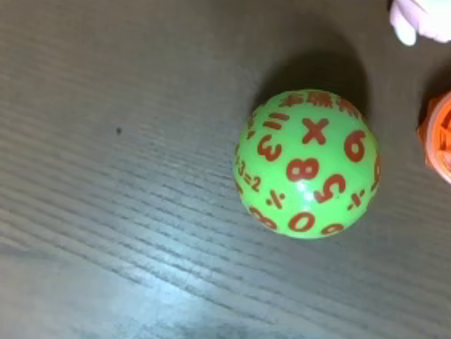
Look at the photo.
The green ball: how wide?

61 mm

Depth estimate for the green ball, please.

205 mm

